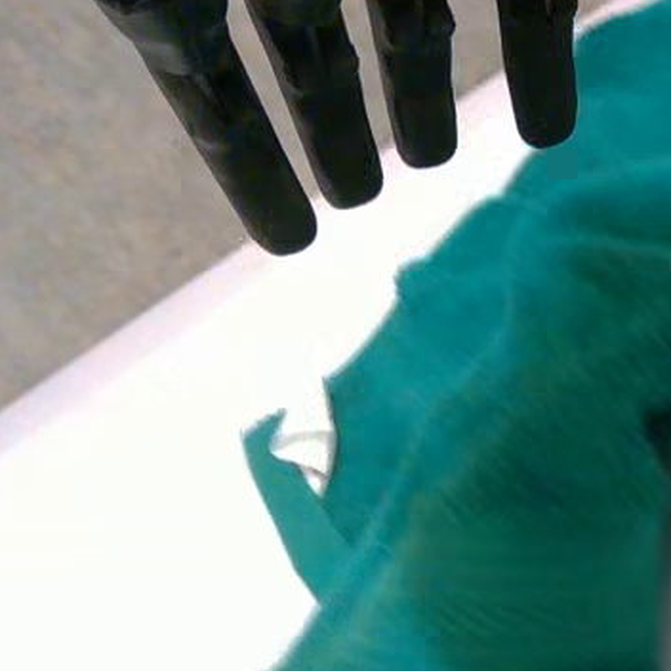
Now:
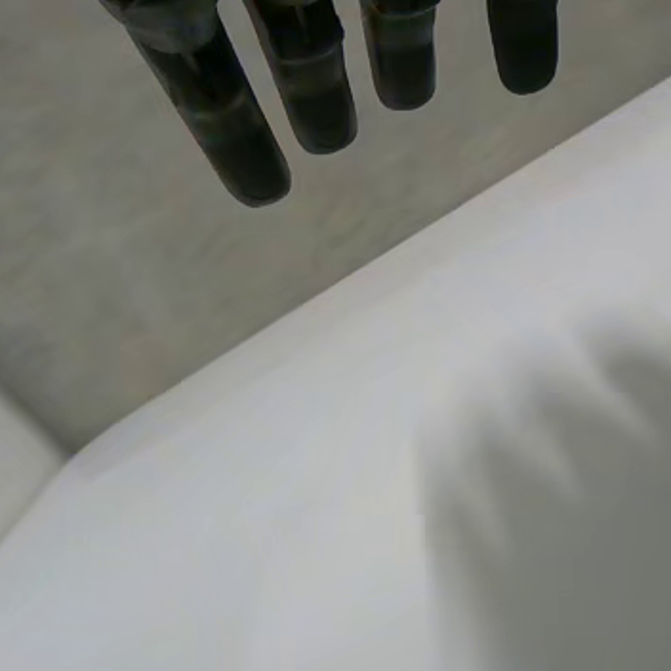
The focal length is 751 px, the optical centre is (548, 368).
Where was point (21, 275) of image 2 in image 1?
out of view
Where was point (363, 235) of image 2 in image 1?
[161, 214]
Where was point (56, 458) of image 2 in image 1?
out of view
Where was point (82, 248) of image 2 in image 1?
out of view
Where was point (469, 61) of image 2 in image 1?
[255, 64]
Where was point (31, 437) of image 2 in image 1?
out of view
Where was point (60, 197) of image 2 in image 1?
out of view
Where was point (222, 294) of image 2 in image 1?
[23, 266]
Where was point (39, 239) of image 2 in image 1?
out of view
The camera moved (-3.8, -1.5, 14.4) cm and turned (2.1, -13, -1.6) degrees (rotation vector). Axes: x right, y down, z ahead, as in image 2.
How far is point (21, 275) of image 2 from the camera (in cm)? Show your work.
In image 1: out of view, so can't triangulate
Depth ≈ 58.2 cm
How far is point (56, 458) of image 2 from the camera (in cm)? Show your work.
In image 1: out of view, so can't triangulate
Depth ≈ 59.1 cm
